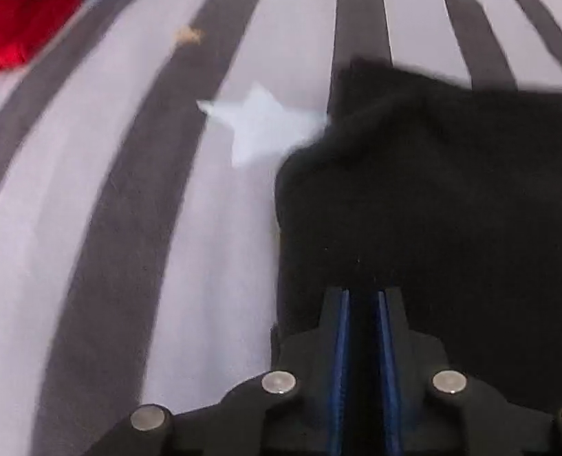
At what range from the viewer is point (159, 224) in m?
0.180

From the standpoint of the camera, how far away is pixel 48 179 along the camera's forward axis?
189 millimetres

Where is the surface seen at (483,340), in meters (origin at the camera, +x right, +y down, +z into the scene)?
(0.061, 0.036, 0.116)

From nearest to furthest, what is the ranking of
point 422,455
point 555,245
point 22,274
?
point 422,455 < point 555,245 < point 22,274

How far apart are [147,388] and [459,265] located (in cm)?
11.9

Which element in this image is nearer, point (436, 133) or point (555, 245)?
point (555, 245)

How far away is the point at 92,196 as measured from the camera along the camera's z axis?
0.607 ft

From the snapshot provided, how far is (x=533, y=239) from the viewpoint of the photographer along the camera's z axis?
0.438 ft

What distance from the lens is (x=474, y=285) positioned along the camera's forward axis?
0.414 ft

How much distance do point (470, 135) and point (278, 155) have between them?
0.301 ft

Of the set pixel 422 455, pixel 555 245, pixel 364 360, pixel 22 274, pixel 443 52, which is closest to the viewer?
pixel 422 455

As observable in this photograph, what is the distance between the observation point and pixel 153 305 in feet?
0.526

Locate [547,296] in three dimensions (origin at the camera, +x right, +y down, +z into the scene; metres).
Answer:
(0.089, 0.026, 0.122)

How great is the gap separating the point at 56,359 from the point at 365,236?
0.421 feet

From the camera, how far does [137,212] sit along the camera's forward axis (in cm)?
18.3

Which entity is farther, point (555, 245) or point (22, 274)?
point (22, 274)

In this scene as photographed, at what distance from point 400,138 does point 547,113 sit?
90 millimetres

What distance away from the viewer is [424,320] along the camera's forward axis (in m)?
0.120

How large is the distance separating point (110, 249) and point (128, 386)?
59 millimetres

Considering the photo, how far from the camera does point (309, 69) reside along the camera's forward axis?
0.810ft

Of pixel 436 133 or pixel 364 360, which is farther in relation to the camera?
pixel 436 133

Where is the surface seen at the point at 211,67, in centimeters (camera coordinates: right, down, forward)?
(-4.4, -9.4, 24.0)

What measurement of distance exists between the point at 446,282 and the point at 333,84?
0.505 feet
